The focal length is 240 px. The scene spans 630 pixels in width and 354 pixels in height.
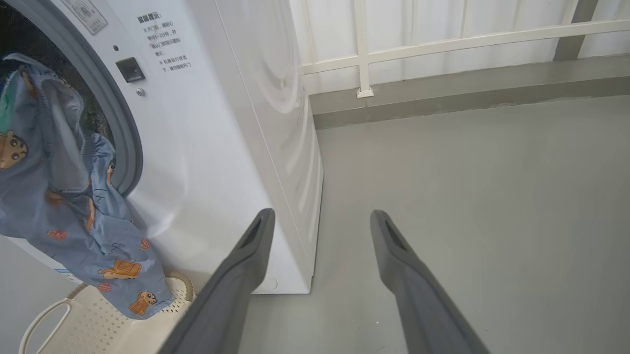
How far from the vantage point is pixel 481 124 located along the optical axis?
0.793m

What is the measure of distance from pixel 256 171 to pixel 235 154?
0.102 feet

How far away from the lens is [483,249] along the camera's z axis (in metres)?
0.472

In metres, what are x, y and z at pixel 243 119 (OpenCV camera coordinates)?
(-0.077, -0.060, 0.252)

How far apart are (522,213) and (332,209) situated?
42.9 cm

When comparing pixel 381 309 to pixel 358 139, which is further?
pixel 358 139

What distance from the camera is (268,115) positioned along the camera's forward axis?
12.44 inches

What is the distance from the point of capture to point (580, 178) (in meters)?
0.547

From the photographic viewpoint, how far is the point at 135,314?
40.8 cm

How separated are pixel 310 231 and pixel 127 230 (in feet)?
1.046

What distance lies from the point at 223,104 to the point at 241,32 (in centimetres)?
9.2

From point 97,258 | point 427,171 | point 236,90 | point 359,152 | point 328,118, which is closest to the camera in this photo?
point 236,90

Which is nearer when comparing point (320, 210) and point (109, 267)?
point (109, 267)

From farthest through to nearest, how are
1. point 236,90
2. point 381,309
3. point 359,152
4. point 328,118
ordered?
1. point 328,118
2. point 359,152
3. point 381,309
4. point 236,90

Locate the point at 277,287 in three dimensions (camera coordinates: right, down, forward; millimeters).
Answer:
(-73, 210, 446)

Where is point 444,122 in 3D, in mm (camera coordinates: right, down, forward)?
(454, -191, 849)

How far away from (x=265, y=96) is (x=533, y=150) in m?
0.754

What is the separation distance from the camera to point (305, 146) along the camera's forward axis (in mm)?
527

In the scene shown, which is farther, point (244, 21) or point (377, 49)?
point (377, 49)

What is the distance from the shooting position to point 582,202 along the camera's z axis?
497 mm

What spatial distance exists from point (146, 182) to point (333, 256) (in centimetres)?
38.3

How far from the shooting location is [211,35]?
0.204 m

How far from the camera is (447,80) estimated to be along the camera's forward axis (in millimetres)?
955
